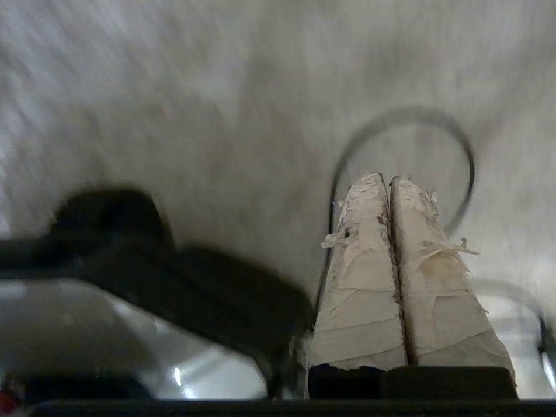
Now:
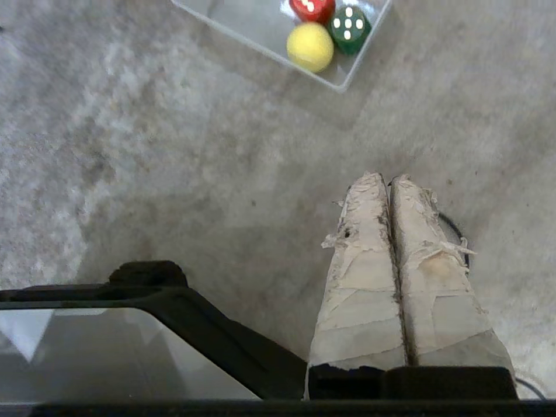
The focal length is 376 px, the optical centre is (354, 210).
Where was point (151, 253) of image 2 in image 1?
[104, 170]
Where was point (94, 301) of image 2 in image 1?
[19, 271]
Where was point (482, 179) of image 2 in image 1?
[500, 74]
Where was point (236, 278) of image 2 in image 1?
[208, 197]
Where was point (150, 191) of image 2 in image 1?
[85, 96]
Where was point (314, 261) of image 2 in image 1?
[297, 178]
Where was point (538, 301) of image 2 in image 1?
[545, 216]
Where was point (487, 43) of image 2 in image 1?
out of view
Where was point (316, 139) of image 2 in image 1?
[288, 22]
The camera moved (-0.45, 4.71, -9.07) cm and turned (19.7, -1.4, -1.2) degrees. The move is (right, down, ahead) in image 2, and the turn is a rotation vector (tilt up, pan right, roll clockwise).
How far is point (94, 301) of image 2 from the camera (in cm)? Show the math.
Same point in image 1: (19, 271)
Lens distortion: small
With the camera's turn undone = (19, 271) rotated by (-19.7, 1.4, 1.2) degrees = (-7, 406)
Disparity in y = 406 - 301 = 105 px
Pixels from centre = 406 - 210 = 196 px
Depth = (focal length * move down - pixels from centre * move ahead) / disparity = (376 * 4.71 - 196 * (-9.07)) / 105 = (1770.96 - (-1777.72)) / 105 = 3548.68 / 105 = 33.8 cm
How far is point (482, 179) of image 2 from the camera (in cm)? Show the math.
Same point in image 1: (500, 74)
Lens distortion: small
With the camera's turn undone = (500, 74) rotated by (-19.7, 1.4, 1.2) degrees = (503, 211)
Disparity in y = 211 - 179 = 32 px
Pixels from centre = 211 - 210 = 1 px
Depth = (focal length * move down - pixels from centre * move ahead) / disparity = (376 * 4.71 - 1 * (-9.07)) / 32 = (1770.96 - (-9.07)) / 32 = 1780.03 / 32 = 55.6 cm
